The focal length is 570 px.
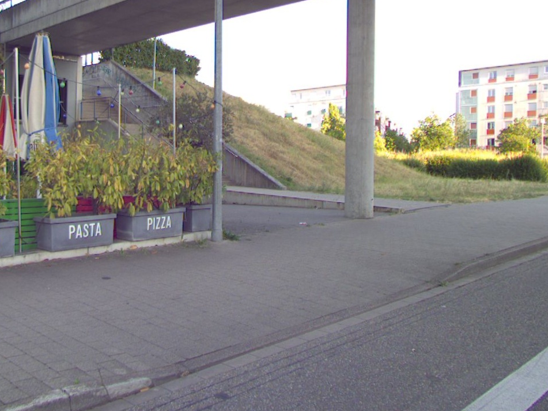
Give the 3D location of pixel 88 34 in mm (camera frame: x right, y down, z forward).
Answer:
(-6555, -5847, 19259)

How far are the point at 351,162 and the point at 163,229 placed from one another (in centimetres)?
584

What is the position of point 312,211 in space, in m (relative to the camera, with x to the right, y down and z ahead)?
(0.86, 0.13, 13.85)

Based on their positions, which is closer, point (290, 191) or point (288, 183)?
point (290, 191)

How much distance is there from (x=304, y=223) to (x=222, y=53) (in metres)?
3.82

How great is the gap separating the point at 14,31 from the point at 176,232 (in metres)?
14.8

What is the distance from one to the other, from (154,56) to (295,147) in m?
8.66

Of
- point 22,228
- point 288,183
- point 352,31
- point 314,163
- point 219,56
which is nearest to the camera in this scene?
point 22,228

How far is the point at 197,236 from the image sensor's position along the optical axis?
899cm

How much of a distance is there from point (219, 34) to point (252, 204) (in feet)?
25.1

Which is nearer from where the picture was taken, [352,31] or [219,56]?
[219,56]

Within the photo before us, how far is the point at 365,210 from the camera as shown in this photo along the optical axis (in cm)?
1295

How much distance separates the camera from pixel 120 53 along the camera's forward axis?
87.4 feet

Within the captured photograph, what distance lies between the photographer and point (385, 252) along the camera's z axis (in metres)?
8.46

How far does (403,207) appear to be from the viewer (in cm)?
1433

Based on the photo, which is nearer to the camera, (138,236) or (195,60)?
(138,236)

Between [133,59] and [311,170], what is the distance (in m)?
10.6

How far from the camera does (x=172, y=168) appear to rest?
28.2 feet

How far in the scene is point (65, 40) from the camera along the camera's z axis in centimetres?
2008

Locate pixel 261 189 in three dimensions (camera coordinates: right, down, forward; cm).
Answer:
(-43, -52, 1912)

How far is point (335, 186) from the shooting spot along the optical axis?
2144cm

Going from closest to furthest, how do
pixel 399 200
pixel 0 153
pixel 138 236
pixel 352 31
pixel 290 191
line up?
1. pixel 0 153
2. pixel 138 236
3. pixel 352 31
4. pixel 399 200
5. pixel 290 191

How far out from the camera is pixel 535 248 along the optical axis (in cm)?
994
